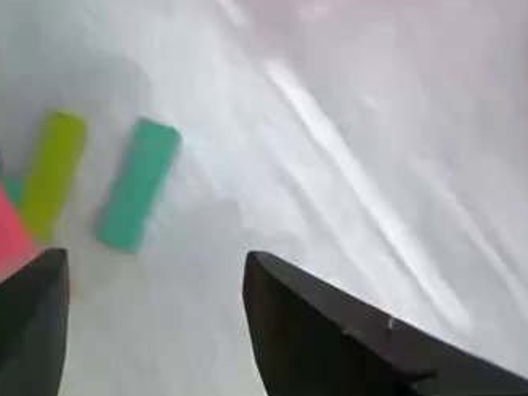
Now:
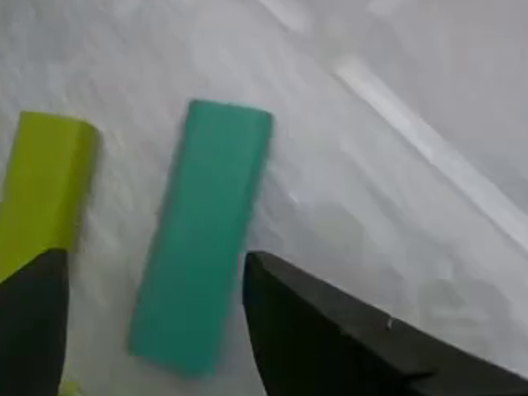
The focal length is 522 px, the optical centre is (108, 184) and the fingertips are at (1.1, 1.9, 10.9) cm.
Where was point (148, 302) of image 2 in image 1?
[109, 214]
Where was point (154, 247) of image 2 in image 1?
[113, 188]
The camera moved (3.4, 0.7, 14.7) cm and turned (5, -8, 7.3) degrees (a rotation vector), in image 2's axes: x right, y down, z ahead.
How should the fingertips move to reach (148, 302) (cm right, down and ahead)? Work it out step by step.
Match in image 1: (109, 214)
Lens distortion: small
Corrected for the turn = (109, 214) rotated by (-5, 8, -7.3) degrees = (189, 255)
Parallax in y = 255 − 302 = -47 px
Pixels from centre = 255 − 184 = 71 px
Depth = (focal length × move down − pixels from centre × move ahead) ÷ parallax = (522 × 0.7 − 71 × 14.7) ÷ (-47) = (365.4 − 1043.7) ÷ (-47) = -678.3 ÷ (-47) = 14.4 cm
Right of the camera = (x − centre x) × depth ÷ focal length = (148 − 108) × 14.4 ÷ 522 = 1.1 cm
Down from the camera = (y − centre y) × depth ÷ focal length = (302 − 184) × 14.4 ÷ 522 = 3.3 cm
From the fingertips = (right, down, depth) − fingertips = (1.1, 3.3, 14.4) − (1.1, 1.9, 10.9) = (0.0, 1.4, 3.5) cm
If I closed now, would that point be between the fingertips? no
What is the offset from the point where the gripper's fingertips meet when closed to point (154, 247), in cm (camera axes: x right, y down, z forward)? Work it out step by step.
Match in image 1: (113, 188)
Lens distortion: small
Corrected for the turn = (113, 188) rotated by (-5, 8, -7.3) degrees = (190, 229)
Parallax in x = 190 − 154 = 36 px
Pixels from centre = 190 − 108 = 82 px
Depth = (focal length × move right − pixels from centre × move ahead) ÷ parallax = (522 × 3.4 − 82 × 14.7) ÷ 36 = (1774.8 − 1205.4) ÷ 36 = 569.4 ÷ 36 = 15.8 cm
Right of the camera = (x − centre x) × depth ÷ focal length = (154 − 108) × 15.8 ÷ 522 = 1.4 cm
Down from the camera = (y − centre y) × depth ÷ focal length = (247 − 184) × 15.8 ÷ 522 = 1.9 cm
From the fingertips = (right, down, depth) − fingertips = (1.4, 1.9, 15.8) − (1.1, 1.9, 10.9) = (0.3, 0.0, 4.9) cm
If I closed now, would that point be between the fingertips? no
